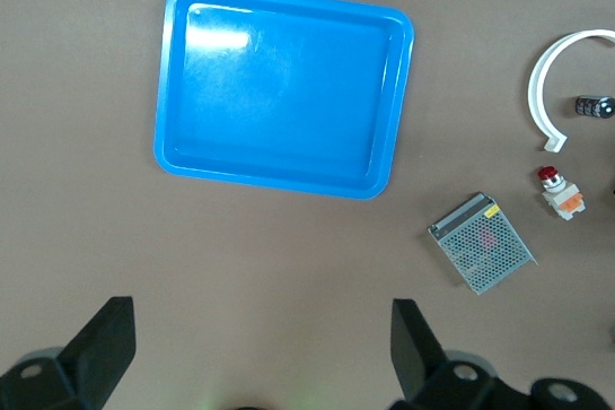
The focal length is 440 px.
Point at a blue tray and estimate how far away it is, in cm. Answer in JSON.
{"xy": [282, 85], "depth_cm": 62.5}
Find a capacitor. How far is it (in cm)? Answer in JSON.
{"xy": [591, 106], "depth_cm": 59.7}
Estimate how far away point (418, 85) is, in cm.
62.7
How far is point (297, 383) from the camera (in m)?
0.71
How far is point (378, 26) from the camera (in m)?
0.60
